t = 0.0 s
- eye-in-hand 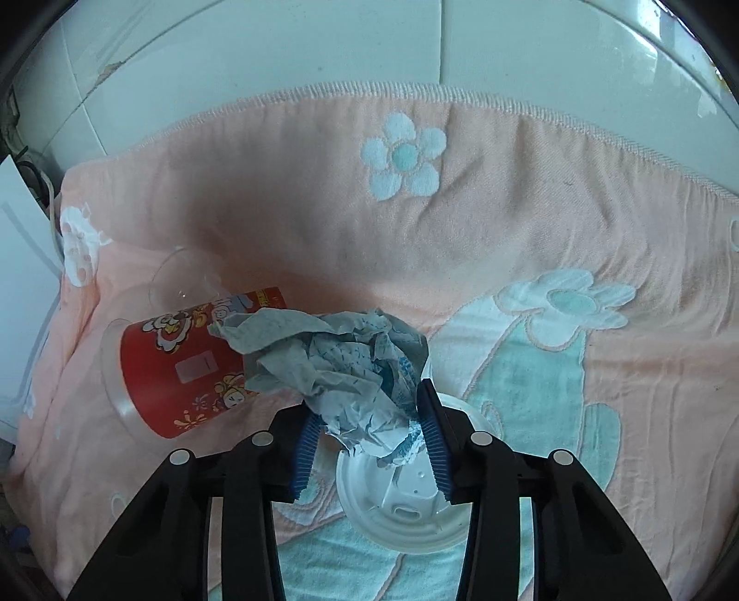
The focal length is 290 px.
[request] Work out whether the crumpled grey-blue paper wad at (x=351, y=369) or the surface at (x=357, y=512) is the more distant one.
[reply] That's the surface at (x=357, y=512).
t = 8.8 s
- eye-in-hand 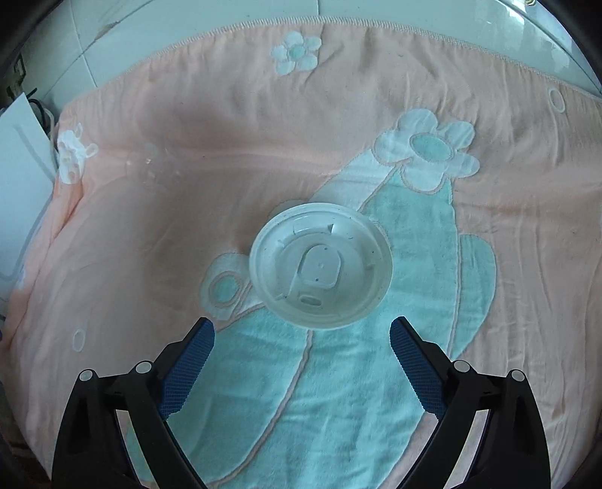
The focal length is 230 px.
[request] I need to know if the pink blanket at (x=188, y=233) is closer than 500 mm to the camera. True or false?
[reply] True
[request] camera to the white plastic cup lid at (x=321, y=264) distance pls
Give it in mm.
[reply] 167 mm.
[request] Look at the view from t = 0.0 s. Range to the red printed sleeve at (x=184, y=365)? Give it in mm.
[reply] It's 122 mm away.
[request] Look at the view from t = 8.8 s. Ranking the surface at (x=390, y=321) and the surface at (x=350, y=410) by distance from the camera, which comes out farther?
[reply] I'd go with the surface at (x=390, y=321).
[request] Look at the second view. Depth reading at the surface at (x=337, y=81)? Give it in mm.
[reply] Roughly 132 mm.
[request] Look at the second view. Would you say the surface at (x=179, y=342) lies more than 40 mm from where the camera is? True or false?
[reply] True
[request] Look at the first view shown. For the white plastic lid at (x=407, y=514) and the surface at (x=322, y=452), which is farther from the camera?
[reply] Probably the surface at (x=322, y=452).
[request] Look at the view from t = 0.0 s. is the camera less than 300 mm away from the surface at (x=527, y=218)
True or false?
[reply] True
